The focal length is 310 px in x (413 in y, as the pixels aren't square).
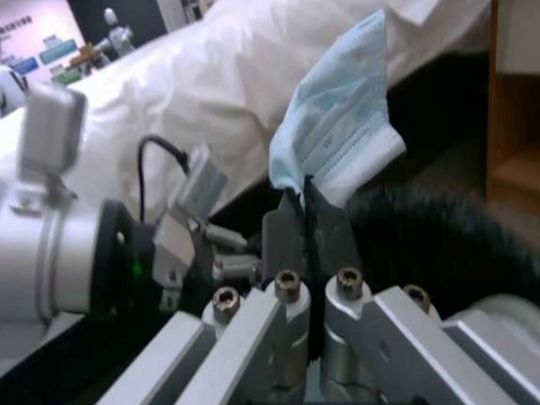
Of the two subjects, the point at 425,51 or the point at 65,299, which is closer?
the point at 65,299

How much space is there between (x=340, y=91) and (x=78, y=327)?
52.5 centimetres

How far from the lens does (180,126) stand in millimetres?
472

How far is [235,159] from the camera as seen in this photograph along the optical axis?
1.706ft

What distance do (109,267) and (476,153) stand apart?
111.0cm

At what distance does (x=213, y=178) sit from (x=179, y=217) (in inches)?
1.31

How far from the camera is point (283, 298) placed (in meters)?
0.093

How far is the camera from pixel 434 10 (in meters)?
0.571

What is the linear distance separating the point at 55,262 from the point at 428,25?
2.180ft

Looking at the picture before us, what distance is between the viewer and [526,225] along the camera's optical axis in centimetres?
72.8

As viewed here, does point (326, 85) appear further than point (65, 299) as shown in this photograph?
No

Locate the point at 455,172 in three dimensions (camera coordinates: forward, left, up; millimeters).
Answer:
(962, -592, 71)

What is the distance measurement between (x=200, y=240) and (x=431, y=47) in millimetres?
602

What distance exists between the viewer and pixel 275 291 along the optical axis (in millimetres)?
96

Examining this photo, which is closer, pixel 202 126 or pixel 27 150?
pixel 27 150

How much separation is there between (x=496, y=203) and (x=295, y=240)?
0.920 metres

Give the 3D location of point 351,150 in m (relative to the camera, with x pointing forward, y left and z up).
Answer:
(0.147, -0.039, 0.019)

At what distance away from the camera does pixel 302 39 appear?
1.776 feet

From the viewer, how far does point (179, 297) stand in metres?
0.225

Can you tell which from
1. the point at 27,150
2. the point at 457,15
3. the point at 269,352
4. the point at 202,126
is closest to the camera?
the point at 269,352

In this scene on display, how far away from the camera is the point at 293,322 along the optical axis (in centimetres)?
9.0

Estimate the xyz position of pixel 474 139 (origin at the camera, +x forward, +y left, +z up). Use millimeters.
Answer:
(1035, -700, 163)

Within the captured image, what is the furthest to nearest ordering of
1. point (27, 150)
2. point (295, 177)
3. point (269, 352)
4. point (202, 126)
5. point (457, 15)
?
point (457, 15) > point (202, 126) > point (27, 150) > point (295, 177) > point (269, 352)
